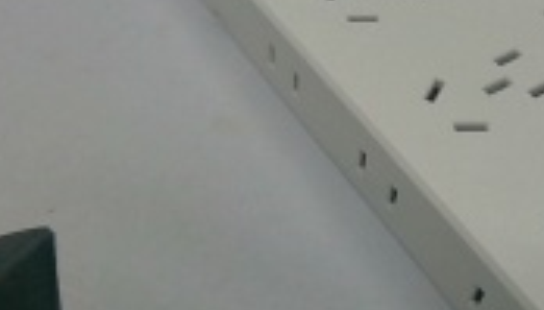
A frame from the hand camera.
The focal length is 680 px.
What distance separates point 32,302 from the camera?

Roughly 8.2 centimetres

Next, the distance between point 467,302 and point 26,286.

Roughly 10.0 centimetres

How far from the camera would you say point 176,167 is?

Roughly 18.4 centimetres

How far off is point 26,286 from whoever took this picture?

Roughly 8.1 centimetres

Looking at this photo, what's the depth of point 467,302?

Roughly 14.8 centimetres

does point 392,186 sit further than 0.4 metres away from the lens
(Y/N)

N

